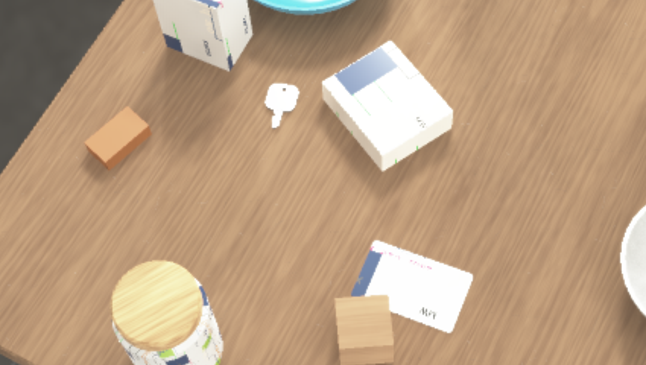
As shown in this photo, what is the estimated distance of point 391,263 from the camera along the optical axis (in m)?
0.903

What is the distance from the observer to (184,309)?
77.7 cm

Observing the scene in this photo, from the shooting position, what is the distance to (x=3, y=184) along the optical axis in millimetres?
956

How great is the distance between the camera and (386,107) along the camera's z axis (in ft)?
3.085

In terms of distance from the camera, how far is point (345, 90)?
0.950 metres

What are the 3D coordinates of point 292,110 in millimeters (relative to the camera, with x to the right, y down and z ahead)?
(-27, -64, 976)

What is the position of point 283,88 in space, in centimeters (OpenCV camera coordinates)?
(-3.6, -8.3, 98.7)

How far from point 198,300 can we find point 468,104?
326 millimetres

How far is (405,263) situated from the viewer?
2.960ft

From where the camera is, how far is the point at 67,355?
34.58 inches

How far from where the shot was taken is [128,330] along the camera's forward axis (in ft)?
2.530

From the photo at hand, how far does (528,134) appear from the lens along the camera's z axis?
0.955 metres

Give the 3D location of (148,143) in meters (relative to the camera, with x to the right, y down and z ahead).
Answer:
(-0.155, -0.034, 0.968)
